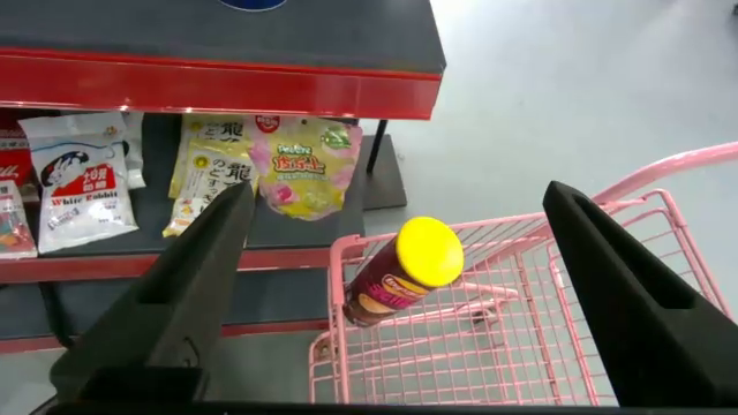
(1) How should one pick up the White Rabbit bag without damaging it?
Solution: Grip it gently by the top edge of the bag so the contents aren't crushed.
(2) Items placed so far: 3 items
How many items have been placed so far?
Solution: 3 items
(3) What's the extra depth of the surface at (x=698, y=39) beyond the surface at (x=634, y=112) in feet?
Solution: Roughly 1.1 ft
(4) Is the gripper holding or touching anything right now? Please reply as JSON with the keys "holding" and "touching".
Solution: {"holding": null, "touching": null}
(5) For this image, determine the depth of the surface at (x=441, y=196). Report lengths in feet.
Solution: Roughly 4.5 ft
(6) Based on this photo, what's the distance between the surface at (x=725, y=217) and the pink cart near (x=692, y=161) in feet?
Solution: Roughly 5.2 ft
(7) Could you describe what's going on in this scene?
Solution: The view looks down past two dark gripper fingers at a store-style display with dark shelves and red edges, holding bags of candy and other packaged snacks. Beside it, a pink wire cart stands on a pale grey floor. A dark container with a yellow top sits in the cart.
